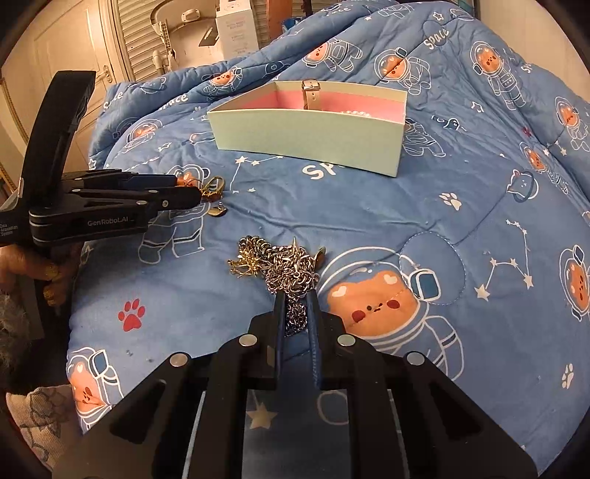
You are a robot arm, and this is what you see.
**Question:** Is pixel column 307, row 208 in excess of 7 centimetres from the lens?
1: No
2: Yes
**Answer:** 2

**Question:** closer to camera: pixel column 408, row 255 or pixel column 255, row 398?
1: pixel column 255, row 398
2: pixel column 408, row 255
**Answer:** 1

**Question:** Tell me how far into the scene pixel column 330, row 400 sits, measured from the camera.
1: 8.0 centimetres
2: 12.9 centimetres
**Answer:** 1

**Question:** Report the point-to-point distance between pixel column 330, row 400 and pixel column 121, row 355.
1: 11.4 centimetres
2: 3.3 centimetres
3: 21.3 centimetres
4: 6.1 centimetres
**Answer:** 1

